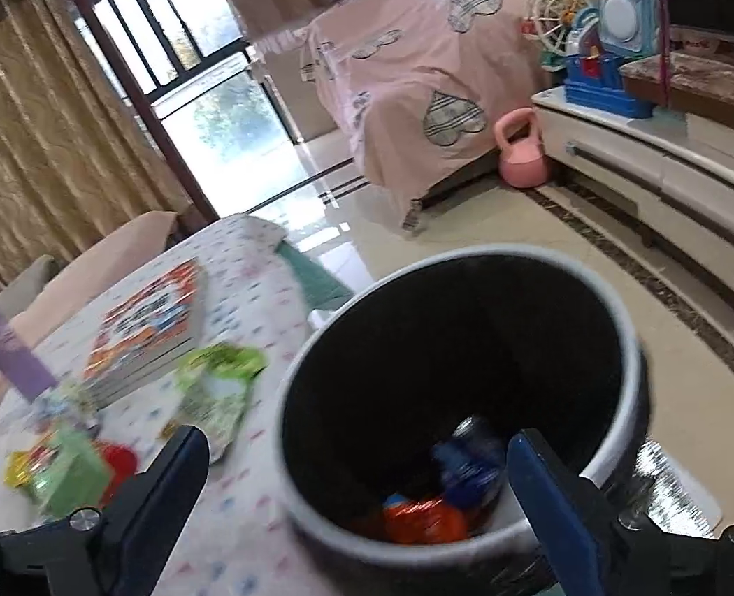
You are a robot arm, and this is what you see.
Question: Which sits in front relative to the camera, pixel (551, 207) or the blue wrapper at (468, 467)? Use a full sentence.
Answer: In the depth comparison of pixel (551, 207) and the blue wrapper at (468, 467), the closer one is the blue wrapper at (468, 467).

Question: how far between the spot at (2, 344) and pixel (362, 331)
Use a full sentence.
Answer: The distance of the spot at (2, 344) from pixel (362, 331) is about 507 millimeters.

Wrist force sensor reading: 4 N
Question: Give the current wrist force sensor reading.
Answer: 4 N

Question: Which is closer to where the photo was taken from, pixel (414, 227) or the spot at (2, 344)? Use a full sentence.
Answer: Looking at pixel (414, 227) and the spot at (2, 344), what sits nearer the lens is the spot at (2, 344).

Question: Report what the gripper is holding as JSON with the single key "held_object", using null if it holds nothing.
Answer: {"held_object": null}

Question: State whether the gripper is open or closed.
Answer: The gripper is open.

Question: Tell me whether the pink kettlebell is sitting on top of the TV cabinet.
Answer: No, it's on the floor.

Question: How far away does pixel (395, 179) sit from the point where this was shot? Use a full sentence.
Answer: The distance from the camera to pixel (395, 179) is 1349 millimeters.

